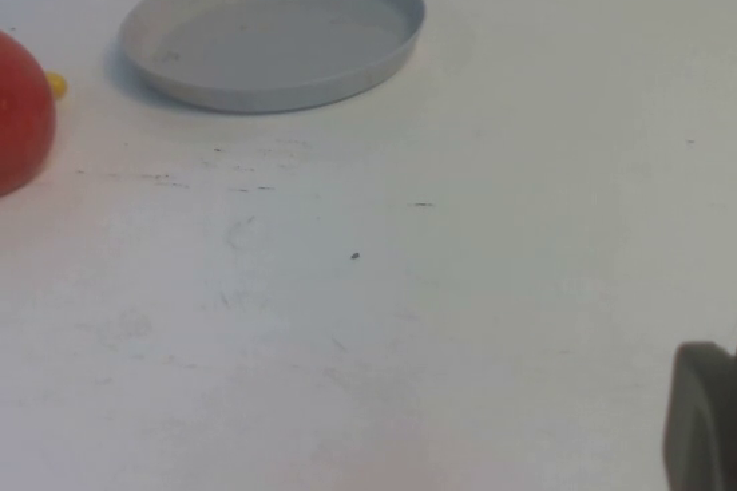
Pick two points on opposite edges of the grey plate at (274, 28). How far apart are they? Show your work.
Actual size ≈ 17.6 cm
Edges: (118, 44), (421, 28)
Size in the image = √((421 − 118)² + (44 − 28)²) = 303 px
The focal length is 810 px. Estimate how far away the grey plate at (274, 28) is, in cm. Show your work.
Depth = focal length × actual size / size in the image = 810 × 17.6 / 303 = 47.0 cm
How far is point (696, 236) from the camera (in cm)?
34.9
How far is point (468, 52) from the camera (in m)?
0.49
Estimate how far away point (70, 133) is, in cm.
43.5
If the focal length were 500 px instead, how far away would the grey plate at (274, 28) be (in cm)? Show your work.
Depth = focal length × actual size / size in the image = 500 × 17.6 / 303 = 29.0 cm
